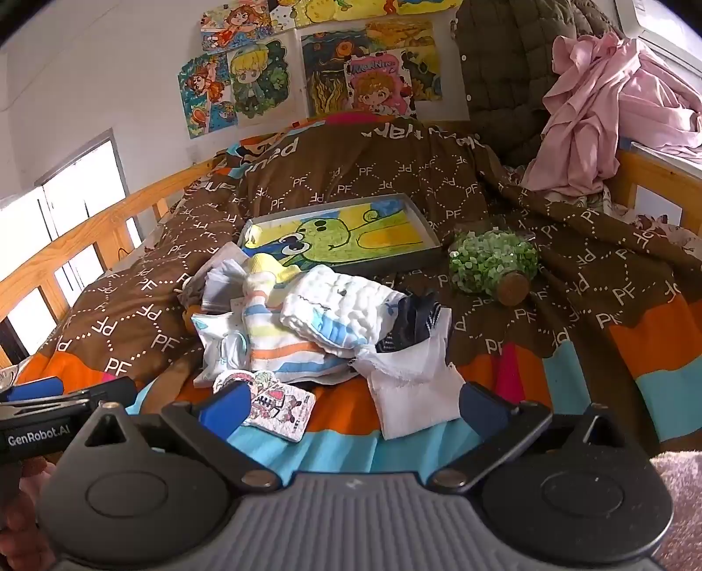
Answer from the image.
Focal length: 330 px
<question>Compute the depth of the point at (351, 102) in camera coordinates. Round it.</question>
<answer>About 108 cm</answer>
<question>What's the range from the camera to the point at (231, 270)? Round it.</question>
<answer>About 44 cm</answer>
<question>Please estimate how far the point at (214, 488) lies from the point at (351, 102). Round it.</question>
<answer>About 131 cm</answer>
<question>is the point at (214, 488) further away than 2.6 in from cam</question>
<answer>No</answer>
